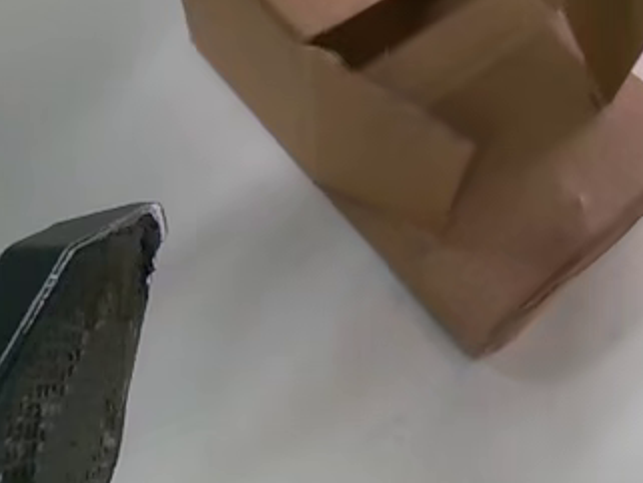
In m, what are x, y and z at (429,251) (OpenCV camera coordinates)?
(0.030, 0.003, 0.213)

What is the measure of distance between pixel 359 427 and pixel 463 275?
0.159 feet

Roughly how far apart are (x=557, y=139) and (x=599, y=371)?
2.83 inches

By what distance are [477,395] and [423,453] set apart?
20mm

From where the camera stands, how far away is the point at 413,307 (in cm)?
20.9

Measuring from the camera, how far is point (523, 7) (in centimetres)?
24.0

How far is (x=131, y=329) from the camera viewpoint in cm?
9.6

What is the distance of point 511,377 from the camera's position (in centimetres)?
19.8

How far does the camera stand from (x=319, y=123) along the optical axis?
0.193 metres

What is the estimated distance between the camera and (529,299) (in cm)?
20.5

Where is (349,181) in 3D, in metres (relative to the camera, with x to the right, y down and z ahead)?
(0.008, -0.016, 0.212)

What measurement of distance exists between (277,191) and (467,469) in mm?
92

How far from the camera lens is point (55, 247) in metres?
0.079

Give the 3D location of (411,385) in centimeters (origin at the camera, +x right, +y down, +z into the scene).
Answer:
(2.3, 3.6, 19.9)

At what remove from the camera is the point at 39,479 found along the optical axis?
0.228ft

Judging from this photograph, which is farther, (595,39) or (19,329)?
(595,39)

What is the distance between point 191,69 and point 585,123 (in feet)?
0.408

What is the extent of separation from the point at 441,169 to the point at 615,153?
0.076m

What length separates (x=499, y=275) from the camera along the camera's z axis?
8.25 inches
